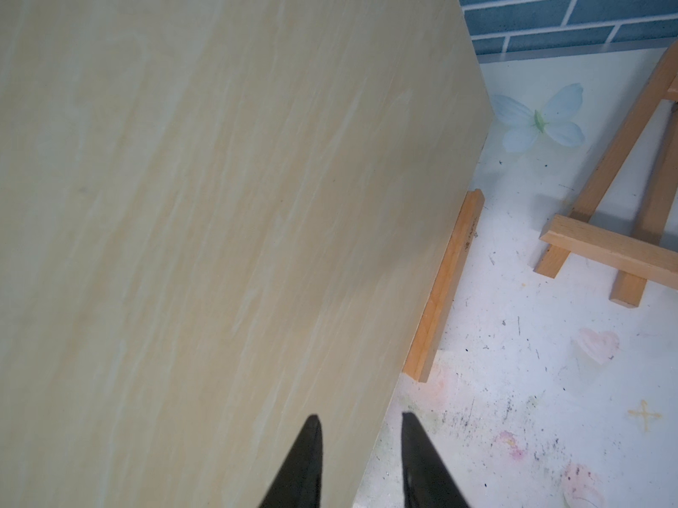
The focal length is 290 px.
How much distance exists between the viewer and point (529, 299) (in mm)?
306

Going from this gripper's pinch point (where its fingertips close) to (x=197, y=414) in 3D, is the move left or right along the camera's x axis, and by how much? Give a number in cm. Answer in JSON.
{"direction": "left", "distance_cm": 7.4}

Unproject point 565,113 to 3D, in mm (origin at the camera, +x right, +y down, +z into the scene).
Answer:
(282, -163, 345)

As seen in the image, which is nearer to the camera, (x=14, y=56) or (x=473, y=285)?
(x=14, y=56)

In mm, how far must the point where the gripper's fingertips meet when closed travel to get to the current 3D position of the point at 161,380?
88

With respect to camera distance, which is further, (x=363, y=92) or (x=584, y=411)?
(x=584, y=411)

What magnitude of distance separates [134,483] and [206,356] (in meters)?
0.06

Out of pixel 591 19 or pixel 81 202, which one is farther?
pixel 591 19

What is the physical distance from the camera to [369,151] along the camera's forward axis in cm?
18.4

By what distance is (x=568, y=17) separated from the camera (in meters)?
0.34

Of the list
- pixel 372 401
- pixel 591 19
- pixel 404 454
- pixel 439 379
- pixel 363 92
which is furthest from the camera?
pixel 591 19

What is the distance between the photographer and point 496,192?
346 millimetres

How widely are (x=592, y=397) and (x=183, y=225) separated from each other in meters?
0.38

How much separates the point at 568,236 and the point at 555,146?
13.2 centimetres

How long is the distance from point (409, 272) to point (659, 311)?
0.861 ft

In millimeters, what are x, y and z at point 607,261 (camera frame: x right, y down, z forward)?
(271, 7, 273)

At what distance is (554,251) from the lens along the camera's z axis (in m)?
0.29

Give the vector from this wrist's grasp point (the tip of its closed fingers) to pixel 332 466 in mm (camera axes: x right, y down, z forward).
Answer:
(-11, 103, 128)

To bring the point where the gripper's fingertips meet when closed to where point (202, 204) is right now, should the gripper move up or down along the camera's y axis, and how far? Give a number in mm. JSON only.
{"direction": "up", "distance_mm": 73}

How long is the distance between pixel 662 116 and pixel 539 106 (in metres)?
0.13

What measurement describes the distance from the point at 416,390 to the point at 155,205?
0.31 m

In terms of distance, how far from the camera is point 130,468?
0.402 feet

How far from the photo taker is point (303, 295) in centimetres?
17.3

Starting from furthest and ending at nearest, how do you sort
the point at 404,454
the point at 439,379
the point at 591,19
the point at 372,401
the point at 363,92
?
the point at 591,19
the point at 439,379
the point at 372,401
the point at 363,92
the point at 404,454

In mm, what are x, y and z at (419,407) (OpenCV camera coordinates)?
(92, 162, 313)

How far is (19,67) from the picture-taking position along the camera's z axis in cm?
8.6

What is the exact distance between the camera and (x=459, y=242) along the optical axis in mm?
291
